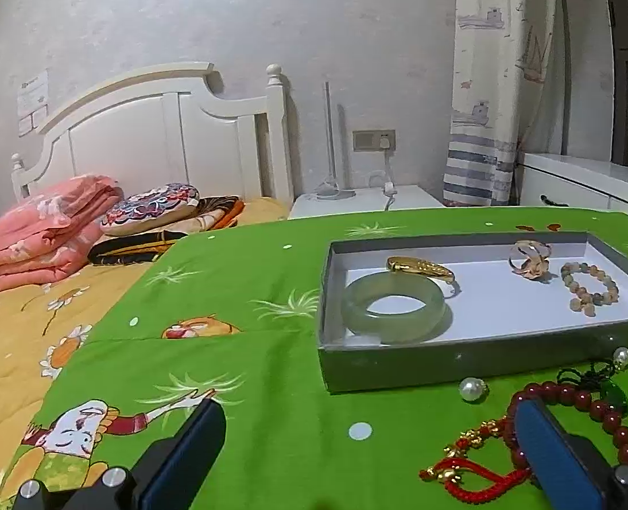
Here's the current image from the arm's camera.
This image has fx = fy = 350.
What's the length of the vector from the green cartoon-print cloth at [286, 477] to the grey tray at [504, 353]? Reply in plain English.
Going straight from the green cartoon-print cloth at [286, 477] to the grey tray at [504, 353] covers 0.14 m.
Quick one: the spot at pixel [127, 150] nearer the lens than the grey tray at [504, 353]?
no
Is the green cartoon-print cloth at [286, 477] nearer to the camera than the spot at pixel [298, 175], or the other way round? Reply in plain English.
Checking the spot at pixel [298, 175] against the green cartoon-print cloth at [286, 477], the one with less depth is the green cartoon-print cloth at [286, 477].
What's the distance between the spot at pixel [267, 148] and the spot at pixel [403, 104]? Reply in plain English.
distance from the spot at pixel [267, 148] to the spot at pixel [403, 104] is roughly 0.58 m
0.6 m: is the spot at pixel [465, 42] farther than that from the camera?
yes
Between the spot at pixel [403, 104] and the spot at pixel [508, 245], which is at greater depth? Reply in plain English.
Of the two, the spot at pixel [403, 104] and the spot at pixel [508, 245], the farther is the spot at pixel [403, 104].
